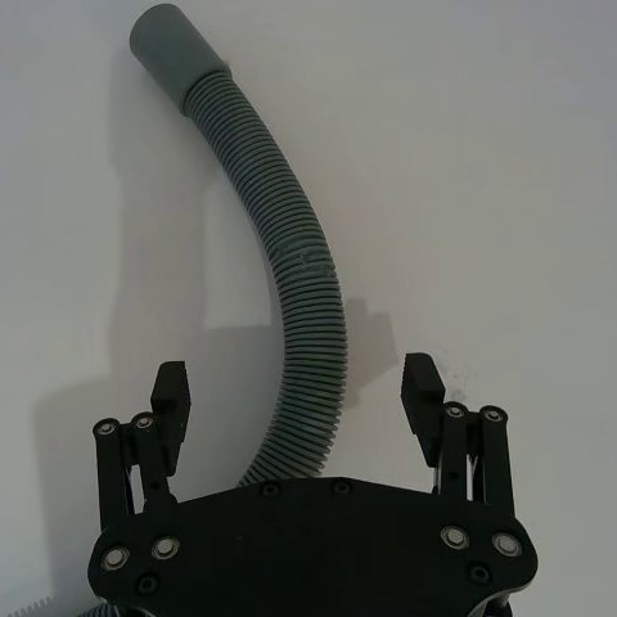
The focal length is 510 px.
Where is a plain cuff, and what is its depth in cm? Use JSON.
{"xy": [169, 44], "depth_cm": 19.3}
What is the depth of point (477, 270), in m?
0.192
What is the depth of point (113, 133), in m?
0.201
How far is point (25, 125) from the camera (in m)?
0.203
